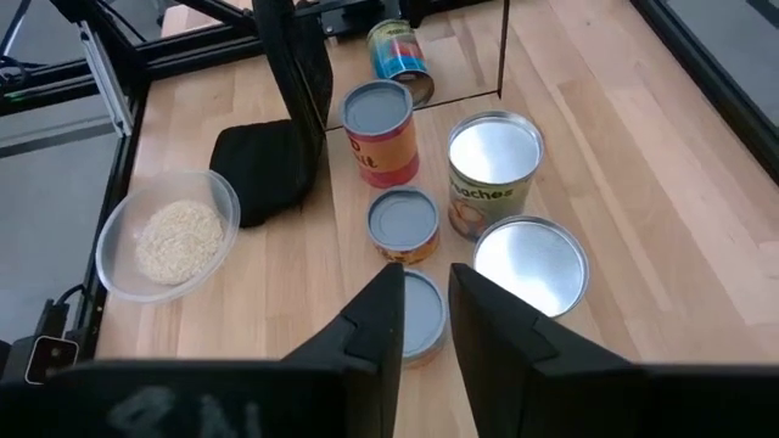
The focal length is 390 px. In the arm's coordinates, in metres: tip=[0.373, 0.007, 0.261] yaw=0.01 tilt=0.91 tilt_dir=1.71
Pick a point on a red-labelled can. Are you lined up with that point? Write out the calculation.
Red-labelled can: at (377, 107)
Where the gripper would land if lowered straight down: (448, 392)
Error right in the picture ~ -0.042 m
Error up in the picture ~ 0.222 m
Picture right, in the arm's axes = (cos(yaw), sin(yaw)) = (cos(0.01), sin(0.01)) = (1.000, 0.010)
Picture up, in the arm's axes = (-sin(yaw), cos(yaw)) = (-0.010, 1.000)
Move = error right * picture right + error up * picture up = -0.042 * (1.000, 0.010) + 0.222 * (-0.010, 1.000) = (-0.044, 0.222) m
New position = tip + move = (0.373, 0.007) + (-0.044, 0.222) = (0.329, 0.229) m
Length of the move = sqrt((-0.044)**2 + 0.222**2) = 0.226 m
Lined up (within 0.02 m)? 0.226 >= 0.02, so no
